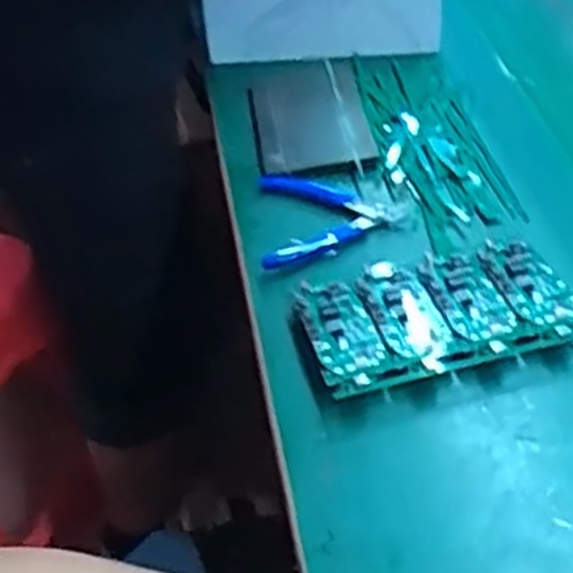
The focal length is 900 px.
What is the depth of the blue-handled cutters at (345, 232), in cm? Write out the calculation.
Opposite edges: (262, 268), (406, 205)
Actual span: about 12.8 cm
Span in pixels = sqrt((406 - 262)^2 + (268 - 205)^2) = 157 px
Distance from the camera = focal length * actual span / span in pixels = 900 * 12.8 / 157 = 73.4 cm
